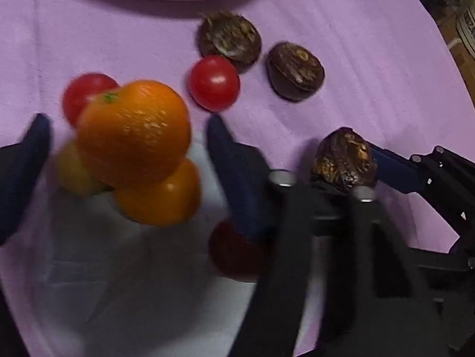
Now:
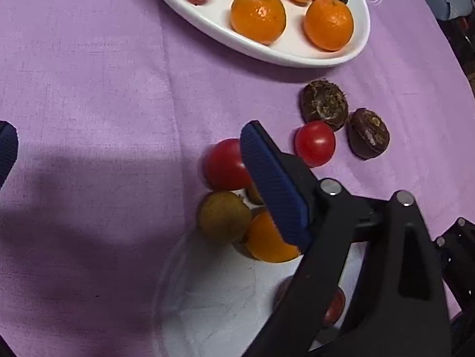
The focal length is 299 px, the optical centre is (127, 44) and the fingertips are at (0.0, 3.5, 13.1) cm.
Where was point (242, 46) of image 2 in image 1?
out of view
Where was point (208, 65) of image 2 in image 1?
[84, 9]
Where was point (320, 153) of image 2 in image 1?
[219, 93]
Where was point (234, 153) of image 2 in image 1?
[88, 87]
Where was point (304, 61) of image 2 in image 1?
out of view
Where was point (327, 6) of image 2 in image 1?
out of view
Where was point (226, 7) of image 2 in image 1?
out of view
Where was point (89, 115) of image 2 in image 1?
out of view
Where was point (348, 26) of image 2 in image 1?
out of view
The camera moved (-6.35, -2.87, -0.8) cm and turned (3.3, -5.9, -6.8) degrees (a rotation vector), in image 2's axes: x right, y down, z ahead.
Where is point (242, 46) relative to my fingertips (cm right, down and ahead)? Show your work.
Same point in image 1: out of view, so can't triangulate
Depth ≈ 17.9 cm
Right of the camera ≈ 7.3 cm
Down from the camera ≈ 0.1 cm
From the fingertips = (right, down, depth) - fingertips = (7.3, 0.1, 17.9) - (0.0, 3.5, 13.1) = (7.3, -3.4, 4.8) cm
Would closing now pinch that exact spot? no
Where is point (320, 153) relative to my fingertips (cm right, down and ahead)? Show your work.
Same point in image 1: (219, 93)
Lens distortion: too large to triangulate
Depth ≈ 15.3 cm
Right of the camera ≈ 12.3 cm
Down from the camera ≈ 7.0 cm
From the fingertips = (right, down, depth) - fingertips = (12.3, 7.0, 15.3) - (0.0, 3.5, 13.1) = (12.3, 3.5, 2.2) cm
Would closing now pinch that exact spot? no
